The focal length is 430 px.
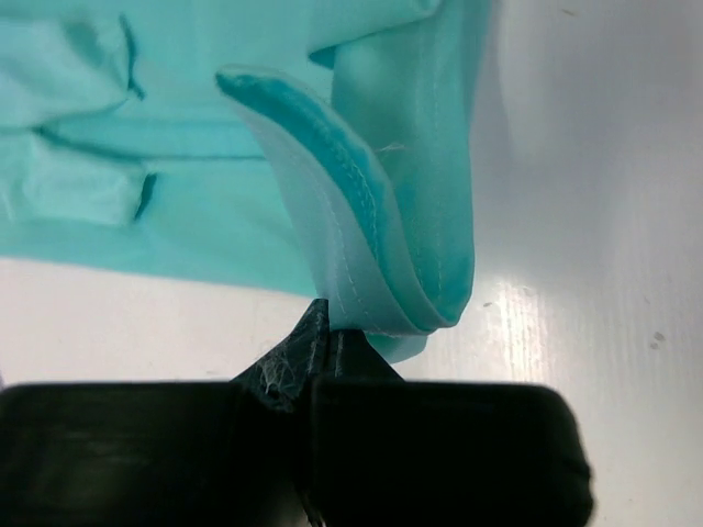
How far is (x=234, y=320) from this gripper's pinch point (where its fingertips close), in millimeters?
190

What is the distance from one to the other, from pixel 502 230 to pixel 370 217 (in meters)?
0.140

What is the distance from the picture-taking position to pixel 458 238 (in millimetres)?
170

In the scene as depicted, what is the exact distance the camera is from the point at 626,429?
230mm

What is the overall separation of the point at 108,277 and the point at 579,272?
35.5 centimetres

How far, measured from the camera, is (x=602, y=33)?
196 mm

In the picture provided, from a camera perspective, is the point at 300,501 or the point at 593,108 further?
the point at 593,108

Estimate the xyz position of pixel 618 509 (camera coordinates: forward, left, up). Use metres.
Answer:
(0.241, -0.151, -0.137)

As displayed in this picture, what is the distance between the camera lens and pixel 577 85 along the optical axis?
0.670ft

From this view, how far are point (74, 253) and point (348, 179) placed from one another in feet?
1.173

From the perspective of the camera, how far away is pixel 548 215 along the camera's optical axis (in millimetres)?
221

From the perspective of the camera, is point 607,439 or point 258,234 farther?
point 258,234

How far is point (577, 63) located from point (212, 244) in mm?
247

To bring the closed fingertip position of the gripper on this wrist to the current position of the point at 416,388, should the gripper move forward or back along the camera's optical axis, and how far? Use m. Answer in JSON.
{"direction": "back", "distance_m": 0.115}

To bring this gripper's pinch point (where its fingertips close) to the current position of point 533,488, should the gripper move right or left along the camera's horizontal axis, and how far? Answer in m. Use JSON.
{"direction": "right", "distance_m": 0.019}

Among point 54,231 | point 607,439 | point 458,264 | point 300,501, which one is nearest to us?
point 300,501

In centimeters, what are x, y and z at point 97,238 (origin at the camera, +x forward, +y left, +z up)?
(35.7, 21.2, 2.4)

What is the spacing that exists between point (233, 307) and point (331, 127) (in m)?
0.234

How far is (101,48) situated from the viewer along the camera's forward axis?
311 mm

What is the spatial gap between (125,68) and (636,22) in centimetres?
31.1

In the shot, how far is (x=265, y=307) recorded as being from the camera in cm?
30.6

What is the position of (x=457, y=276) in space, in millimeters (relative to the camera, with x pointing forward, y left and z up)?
(169, -42, -3)

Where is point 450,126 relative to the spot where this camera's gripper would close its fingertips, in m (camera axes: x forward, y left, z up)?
(0.023, -0.046, 0.073)

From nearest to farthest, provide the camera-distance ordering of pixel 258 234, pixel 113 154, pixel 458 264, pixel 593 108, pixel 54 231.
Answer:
pixel 458 264 < pixel 593 108 < pixel 258 234 < pixel 113 154 < pixel 54 231

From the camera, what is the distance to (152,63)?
0.297 m

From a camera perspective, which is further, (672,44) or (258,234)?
(258,234)

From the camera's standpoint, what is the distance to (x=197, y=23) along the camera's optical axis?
0.907 feet
